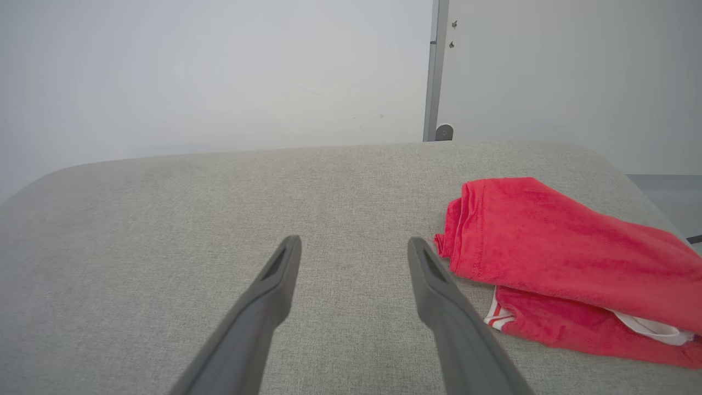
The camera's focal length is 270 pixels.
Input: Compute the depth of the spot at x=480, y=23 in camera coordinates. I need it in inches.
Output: 22.6 in from the camera.
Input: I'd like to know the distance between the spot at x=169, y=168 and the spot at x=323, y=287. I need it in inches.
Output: I get 14.9 in.
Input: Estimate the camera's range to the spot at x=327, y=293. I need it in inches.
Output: 9.9 in from the camera.
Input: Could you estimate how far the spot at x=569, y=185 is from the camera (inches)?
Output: Depth: 13.1 in.
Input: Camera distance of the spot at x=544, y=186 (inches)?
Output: I'd say 9.7 in.
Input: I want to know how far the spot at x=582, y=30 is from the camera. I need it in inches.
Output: Its depth is about 21.9 in.
